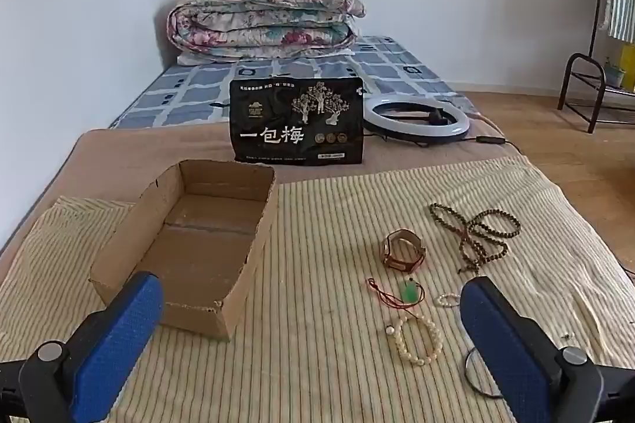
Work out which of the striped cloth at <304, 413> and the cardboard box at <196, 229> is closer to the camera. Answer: The striped cloth.
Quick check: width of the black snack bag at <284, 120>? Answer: About 15.0 cm.
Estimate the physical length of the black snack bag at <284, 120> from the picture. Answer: About 23.3 cm.
